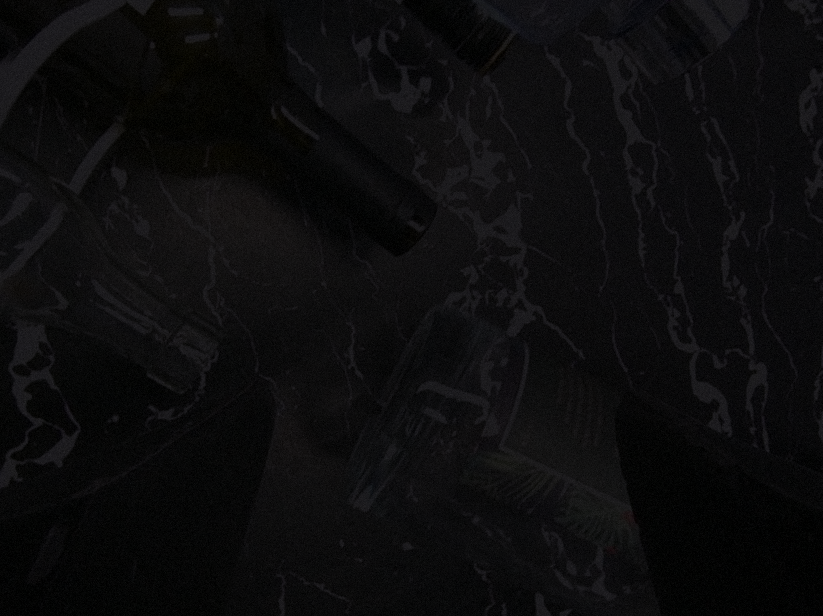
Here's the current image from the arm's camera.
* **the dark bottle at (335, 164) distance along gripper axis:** 10.7 cm
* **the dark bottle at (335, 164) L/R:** Left
